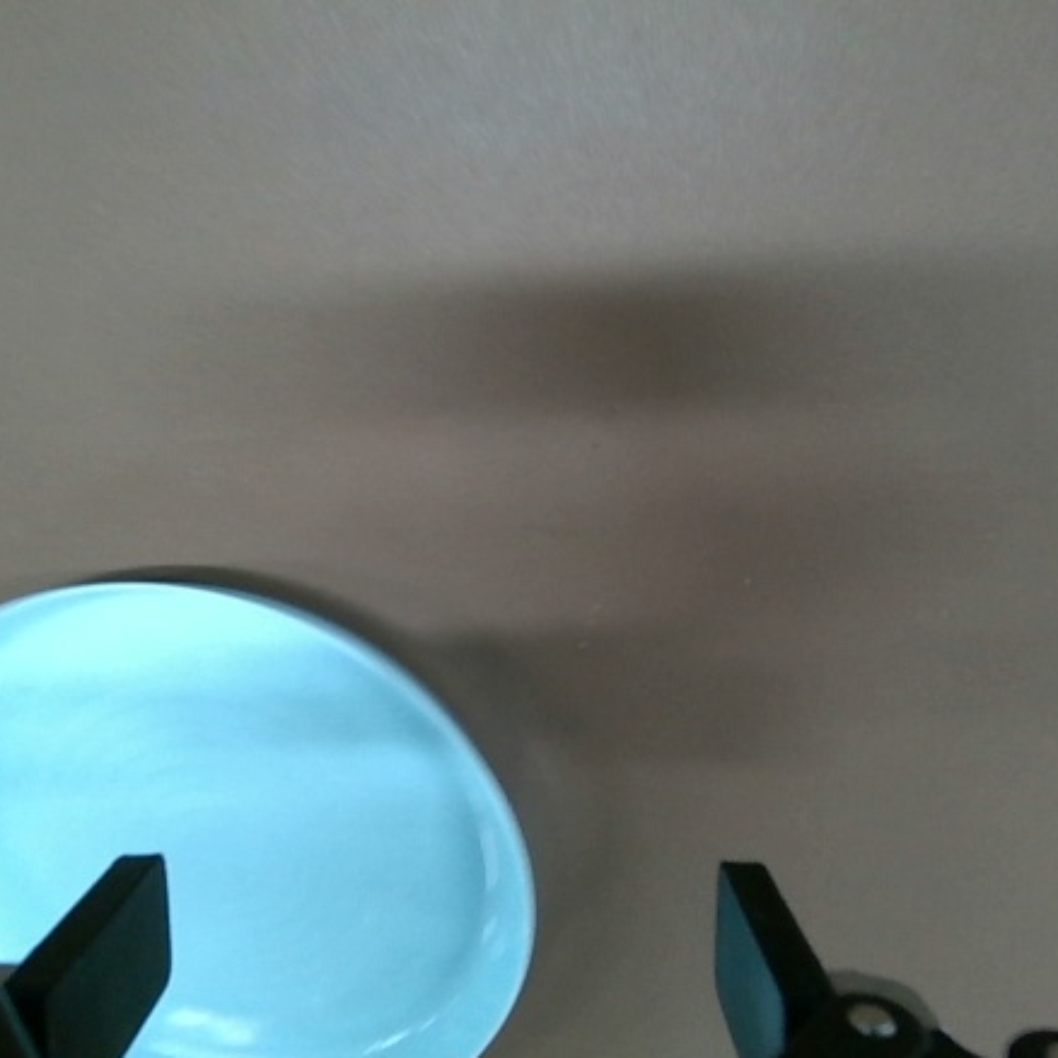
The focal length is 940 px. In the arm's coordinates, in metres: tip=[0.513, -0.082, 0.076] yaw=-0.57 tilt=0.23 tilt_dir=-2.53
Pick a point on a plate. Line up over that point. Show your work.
Plate: pixel (90, 723)
Spot straight below the gripper: (498, 664)
Gap right in the picture ≈ -0.115 m
Gap up in the picture ≈ -0.021 m
Picture right, in the arm's axes = (cos(yaw), sin(yaw)) = (cos(-0.57), sin(-0.57)) = (0.842, -0.540)
Picture up, in the arm's axes = (-sin(yaw), cos(yaw)) = (0.540, 0.842)
Move = gap right × picture right + gap up × picture up = -0.115 × (0.842, -0.540) + (-0.021) × (0.540, 0.842) = (-0.108, 0.044) m
Target = tip + move = (0.513, -0.082) + (-0.108, 0.044) = (0.405, -0.038) m
Distance to move = √((-0.108)² + 0.044²) = 0.117 m
Already lined up (within 0.02 m)? 0.117 ≥ 0.02, so no
